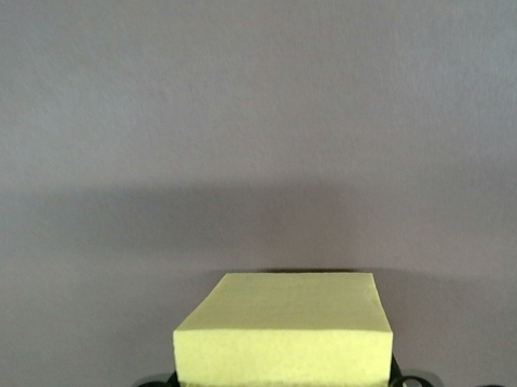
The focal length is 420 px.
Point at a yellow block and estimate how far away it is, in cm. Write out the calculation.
Position in the image: (283, 354)
Opposite edges: (176, 363), (390, 363)
Size in pixels = 390 − 176 = 214 px
Actual size ≈ 5.8 cm
Depth = focal length × actual size / size in pixels = 420 × 5.8 / 214 = 11.4 cm
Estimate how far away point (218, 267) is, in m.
0.19
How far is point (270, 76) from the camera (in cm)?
17.7
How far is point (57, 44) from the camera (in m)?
0.18
